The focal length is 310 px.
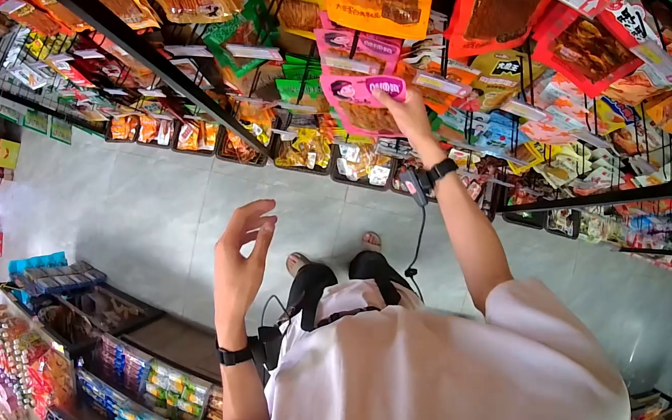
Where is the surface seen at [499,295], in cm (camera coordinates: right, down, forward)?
(22.3, 11.6, 37.5)

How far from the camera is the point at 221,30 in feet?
2.04

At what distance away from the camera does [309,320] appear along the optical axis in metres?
0.53

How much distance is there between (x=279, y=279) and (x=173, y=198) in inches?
33.22

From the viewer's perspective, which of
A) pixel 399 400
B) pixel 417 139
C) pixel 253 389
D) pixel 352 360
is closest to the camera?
pixel 399 400

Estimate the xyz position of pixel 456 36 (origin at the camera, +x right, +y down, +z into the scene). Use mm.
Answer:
(205, -288, 437)

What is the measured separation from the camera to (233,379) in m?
0.38

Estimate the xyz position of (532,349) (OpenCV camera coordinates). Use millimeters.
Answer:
(194, 136, 240)

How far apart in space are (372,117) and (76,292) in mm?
2084

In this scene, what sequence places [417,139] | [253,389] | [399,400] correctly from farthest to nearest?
[417,139] > [253,389] > [399,400]

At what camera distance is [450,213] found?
0.50 metres

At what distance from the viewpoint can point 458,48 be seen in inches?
18.13

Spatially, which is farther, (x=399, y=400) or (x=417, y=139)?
(x=417, y=139)

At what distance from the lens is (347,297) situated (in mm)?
556

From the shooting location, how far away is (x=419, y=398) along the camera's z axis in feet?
0.81

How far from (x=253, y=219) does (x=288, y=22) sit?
1.892 ft

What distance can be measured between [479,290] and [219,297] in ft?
1.27

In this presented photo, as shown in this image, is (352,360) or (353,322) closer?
(352,360)

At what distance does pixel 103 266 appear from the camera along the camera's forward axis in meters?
1.81

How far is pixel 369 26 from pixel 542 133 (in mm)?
522

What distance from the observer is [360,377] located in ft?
1.00

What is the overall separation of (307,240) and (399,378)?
4.635ft
